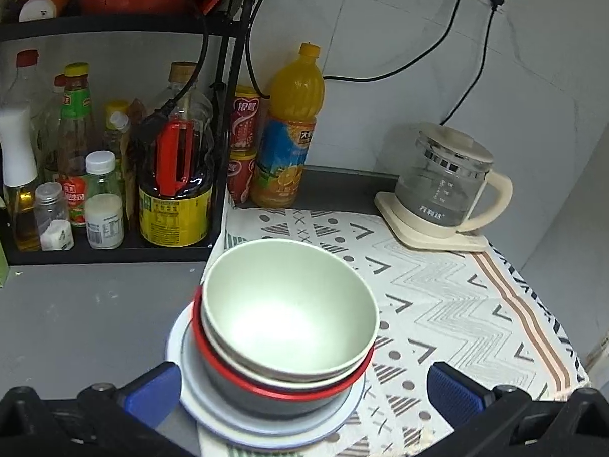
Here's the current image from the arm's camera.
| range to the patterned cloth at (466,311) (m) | 0.548 |
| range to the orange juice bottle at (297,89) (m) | 0.491 |
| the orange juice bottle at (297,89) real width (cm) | 6.9 |
